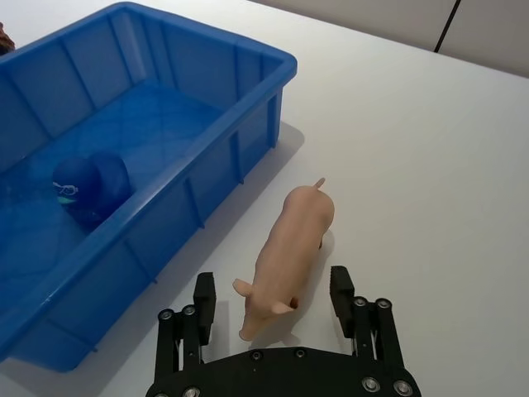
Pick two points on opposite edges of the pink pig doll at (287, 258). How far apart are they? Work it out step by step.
True size ≈ 9.1 cm
Edge pixels: (239, 335), (327, 195)
Size in pixels = sqrt((327 - 239)^2 + (335 - 195)^2) = 165 px
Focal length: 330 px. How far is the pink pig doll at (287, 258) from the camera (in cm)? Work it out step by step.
Distance from the camera = focal length * true size / size in pixels = 330 * 9.1 / 165 = 18.2 cm
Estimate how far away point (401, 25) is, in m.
0.377
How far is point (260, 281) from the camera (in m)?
0.156
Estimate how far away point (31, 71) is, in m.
0.234
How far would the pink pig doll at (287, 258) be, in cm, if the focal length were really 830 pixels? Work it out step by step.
Distance from the camera = focal length * true size / size in pixels = 830 * 9.1 / 165 = 45.8 cm
